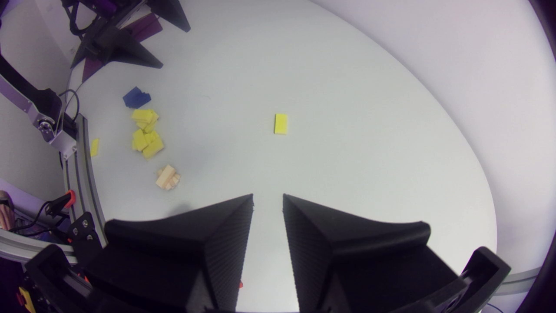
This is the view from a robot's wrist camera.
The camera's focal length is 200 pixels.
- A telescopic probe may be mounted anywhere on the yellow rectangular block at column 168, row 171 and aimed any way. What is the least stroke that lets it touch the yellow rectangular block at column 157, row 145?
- 4.0 cm.
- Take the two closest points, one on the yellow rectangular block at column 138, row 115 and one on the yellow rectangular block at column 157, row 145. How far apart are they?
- 3.2 cm.
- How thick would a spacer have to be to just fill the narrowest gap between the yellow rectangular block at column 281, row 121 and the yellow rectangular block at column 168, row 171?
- 18.5 cm.
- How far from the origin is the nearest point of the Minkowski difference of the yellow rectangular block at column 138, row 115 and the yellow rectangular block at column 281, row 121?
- 23.1 cm.
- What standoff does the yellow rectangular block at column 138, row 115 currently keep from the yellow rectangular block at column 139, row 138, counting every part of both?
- 1.6 cm.
